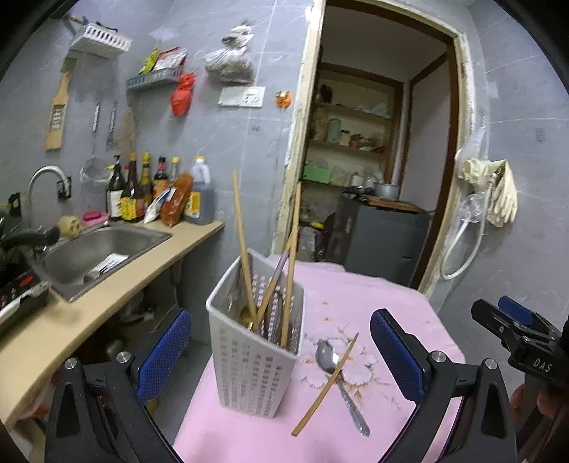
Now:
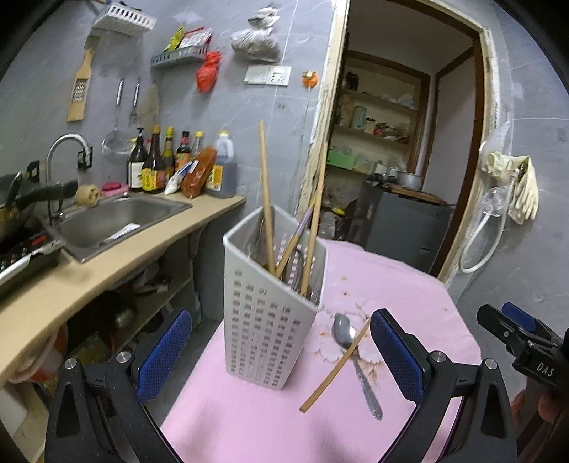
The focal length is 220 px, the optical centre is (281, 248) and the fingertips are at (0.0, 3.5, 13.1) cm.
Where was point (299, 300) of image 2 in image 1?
[280, 351]
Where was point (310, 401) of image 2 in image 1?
[301, 425]
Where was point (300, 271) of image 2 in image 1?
[280, 310]
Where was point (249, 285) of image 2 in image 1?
[234, 341]
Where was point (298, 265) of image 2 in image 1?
[278, 304]
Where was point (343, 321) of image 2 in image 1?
[325, 349]
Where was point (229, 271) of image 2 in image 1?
[214, 330]
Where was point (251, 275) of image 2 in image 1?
[234, 334]
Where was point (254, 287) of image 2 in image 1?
[238, 342]
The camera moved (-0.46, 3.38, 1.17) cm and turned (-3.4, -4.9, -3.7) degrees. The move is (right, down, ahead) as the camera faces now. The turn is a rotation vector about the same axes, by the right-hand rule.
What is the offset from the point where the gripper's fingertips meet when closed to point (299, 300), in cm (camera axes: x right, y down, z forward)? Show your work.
Match in image 1: (280, 351)
Lens distortion: too large to triangulate
Depth ≈ 14.4 cm
Right of the camera = (x − centre x) × depth ÷ focal length = (299 − 281) × 14.4 ÷ 220 = 1.2 cm
Down from the camera = (y − centre y) × depth ÷ focal length = (300 − 248) × 14.4 ÷ 220 = 3.4 cm
From the fingertips = (right, down, depth) − fingertips = (1.2, 3.4, 14.4) − (0.0, 3.5, 13.1) = (1.2, -0.1, 1.3) cm
Would closing now pinch that exact spot? maybe
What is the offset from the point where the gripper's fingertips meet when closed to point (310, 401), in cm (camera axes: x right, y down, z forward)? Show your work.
Match in image 1: (301, 425)
Lens distortion: too large to triangulate
Depth ≈ 20.0 cm
Right of the camera ≈ 3.3 cm
Down from the camera ≈ 17.0 cm
From the fingertips = (right, down, depth) − fingertips = (3.3, 17.0, 20.0) − (0.0, 3.5, 13.1) = (3.3, 13.5, 6.9) cm
Would closing now pinch that exact spot? no
